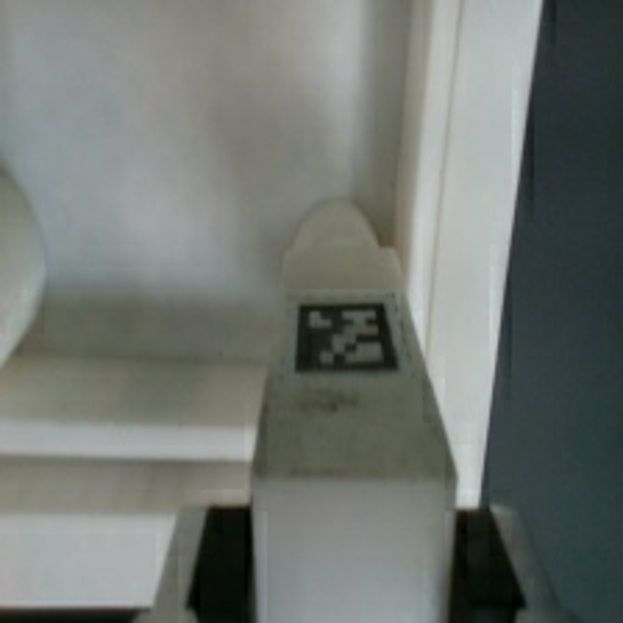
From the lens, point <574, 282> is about 15.8 cm away.
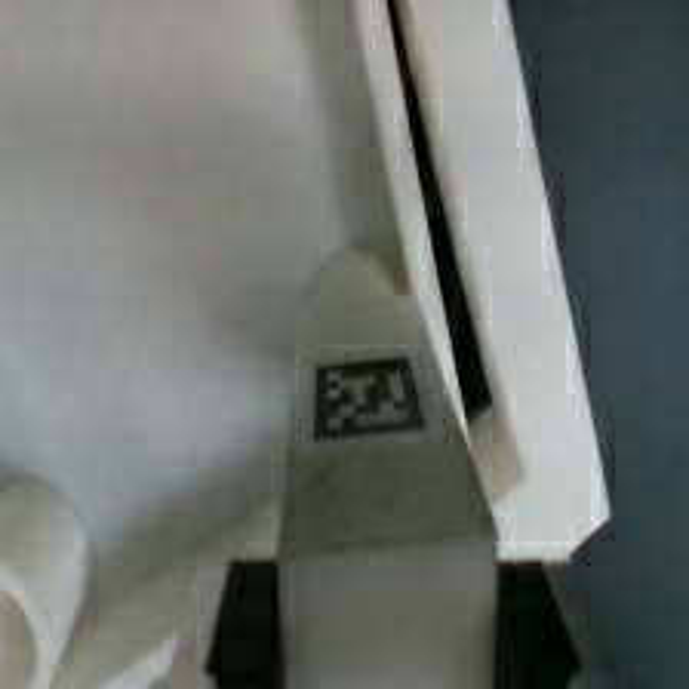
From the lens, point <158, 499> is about 13.6 cm away.
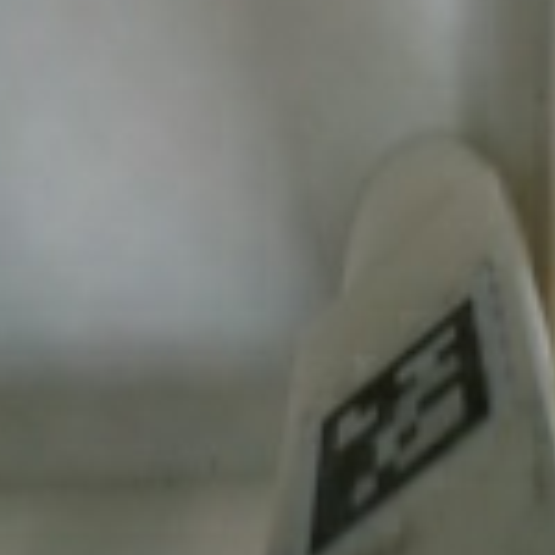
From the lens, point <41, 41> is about 15.1 cm away.
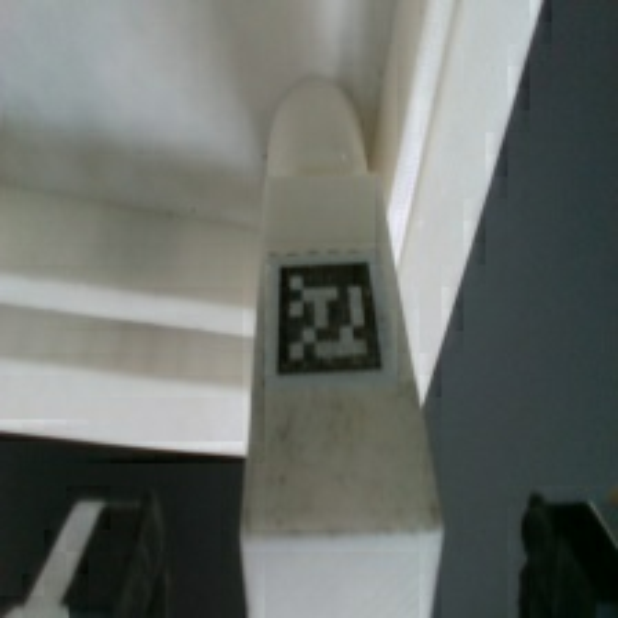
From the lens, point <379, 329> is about 8.7 cm away.
